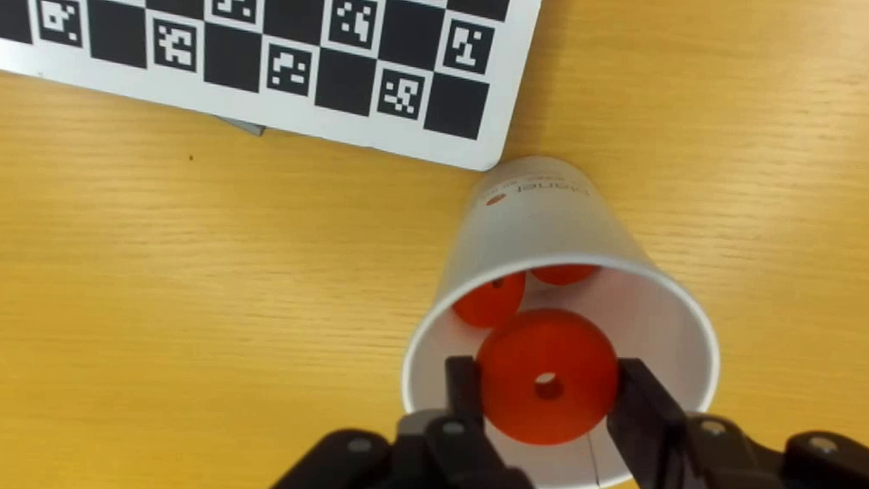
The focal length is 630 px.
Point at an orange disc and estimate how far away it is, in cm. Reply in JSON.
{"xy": [549, 367], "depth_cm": 16.2}
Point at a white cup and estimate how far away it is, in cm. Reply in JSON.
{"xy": [542, 221], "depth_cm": 17.8}
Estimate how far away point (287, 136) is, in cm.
25.6
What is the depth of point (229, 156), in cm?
26.3
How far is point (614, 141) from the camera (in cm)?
24.9
